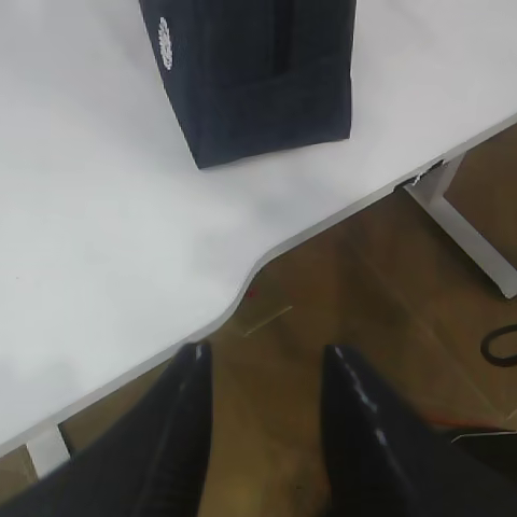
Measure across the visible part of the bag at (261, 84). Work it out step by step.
Physical span ≈ 13.4 cm
Opposite edges: (164, 84), (350, 84)
Span in pixels = 350 - 164 = 186 px
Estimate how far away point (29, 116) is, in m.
0.43
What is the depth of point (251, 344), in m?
1.07
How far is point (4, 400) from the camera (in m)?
0.31
